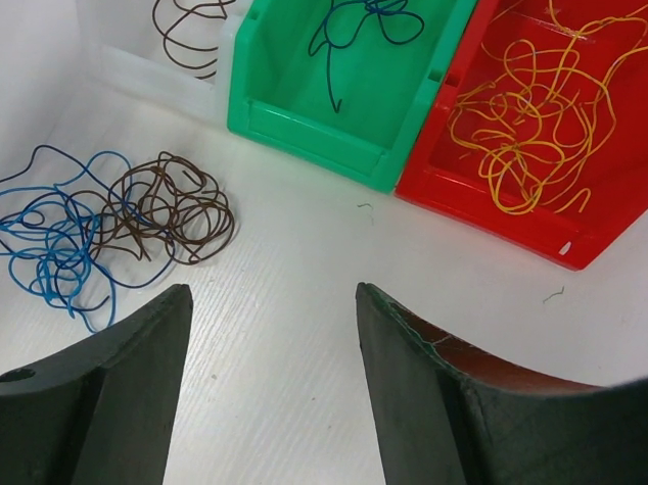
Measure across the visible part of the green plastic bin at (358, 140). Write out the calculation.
True size ≈ 11.9 cm
Edges: (246, 19), (435, 95)
Size in the image = √((435 − 246)² + (95 − 19)²) = 204 px
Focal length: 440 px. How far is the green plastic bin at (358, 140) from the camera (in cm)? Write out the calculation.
Depth = focal length × true size ÷ size in the image = 440 × 11.9 ÷ 204 = 25.7 cm
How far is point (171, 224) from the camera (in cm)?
32.9
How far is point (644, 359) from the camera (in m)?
0.273
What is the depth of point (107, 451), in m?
0.076
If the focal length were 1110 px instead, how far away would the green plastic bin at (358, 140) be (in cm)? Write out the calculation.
Depth = focal length × true size ÷ size in the image = 1110 × 11.9 ÷ 204 = 64.8 cm
